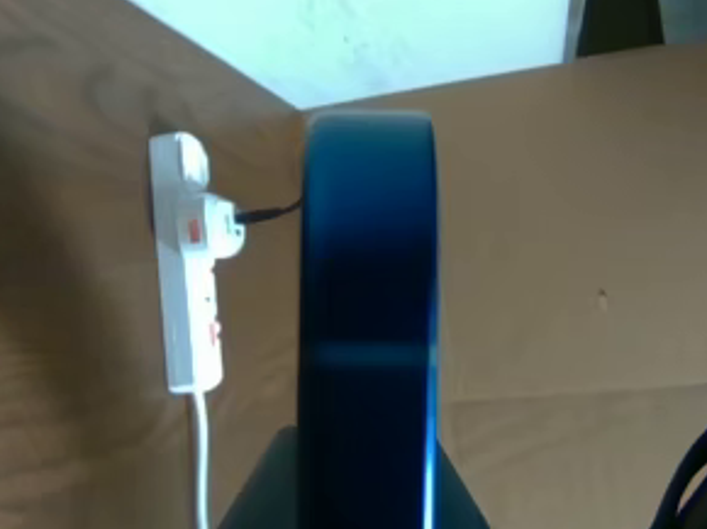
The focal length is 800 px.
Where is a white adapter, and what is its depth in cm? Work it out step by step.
Pixel: (201, 235)
Edge pixels: (193, 136), (210, 389)
Size in the image = √((210 − 193)² + (389 − 136)²) = 254 px
Actual size ≈ 20.6 cm
Depth = focal length × actual size ÷ size in the image = 800 × 20.6 ÷ 254 = 64.9 cm
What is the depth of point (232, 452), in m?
0.71
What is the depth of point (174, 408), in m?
0.62
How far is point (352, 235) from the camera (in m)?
0.07
